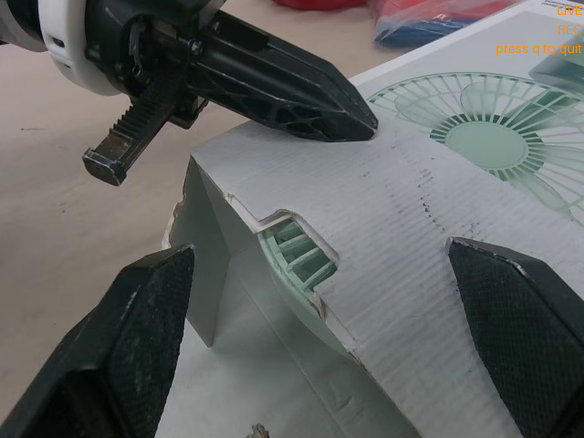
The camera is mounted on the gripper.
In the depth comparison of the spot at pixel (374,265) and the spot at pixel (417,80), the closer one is the spot at pixel (374,265).
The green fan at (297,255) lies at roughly 119 millimetres from the camera.
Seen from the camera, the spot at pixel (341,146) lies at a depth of 144 millimetres.
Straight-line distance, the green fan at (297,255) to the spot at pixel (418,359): 49 millimetres.
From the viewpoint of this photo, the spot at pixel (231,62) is 131 millimetres away.
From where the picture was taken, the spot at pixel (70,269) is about 226 millimetres away.
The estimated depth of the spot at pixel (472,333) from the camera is 90 millimetres.
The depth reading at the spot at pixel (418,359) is 87 millimetres.
